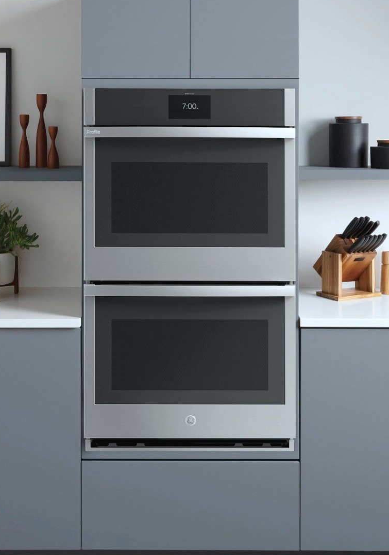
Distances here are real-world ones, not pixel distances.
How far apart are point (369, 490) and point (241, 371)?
22.7 inches

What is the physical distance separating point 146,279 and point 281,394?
1.89ft

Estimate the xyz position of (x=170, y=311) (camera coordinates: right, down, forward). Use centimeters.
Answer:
(-8, 11, 219)

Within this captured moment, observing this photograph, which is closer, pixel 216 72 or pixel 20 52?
pixel 216 72

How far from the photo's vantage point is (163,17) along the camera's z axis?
2.12 m

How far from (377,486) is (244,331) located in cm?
67

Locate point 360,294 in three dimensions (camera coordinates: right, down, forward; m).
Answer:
(0.62, 0.06, 2.53)

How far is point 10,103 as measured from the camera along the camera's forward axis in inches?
106

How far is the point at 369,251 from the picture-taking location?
2539mm

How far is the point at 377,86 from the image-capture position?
8.89ft

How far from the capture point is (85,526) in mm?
2256

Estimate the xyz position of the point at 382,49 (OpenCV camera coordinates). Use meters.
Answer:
(0.75, -0.91, 2.69)

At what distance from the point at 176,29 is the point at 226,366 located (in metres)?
1.08

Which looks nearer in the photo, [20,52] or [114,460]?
[114,460]

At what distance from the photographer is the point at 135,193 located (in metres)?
2.15

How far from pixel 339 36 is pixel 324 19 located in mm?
89

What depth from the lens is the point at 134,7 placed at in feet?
6.93

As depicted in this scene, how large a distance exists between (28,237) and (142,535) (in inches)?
45.5

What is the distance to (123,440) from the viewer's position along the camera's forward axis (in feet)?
7.35

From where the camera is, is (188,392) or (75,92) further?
(75,92)

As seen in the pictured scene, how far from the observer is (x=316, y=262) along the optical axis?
264cm
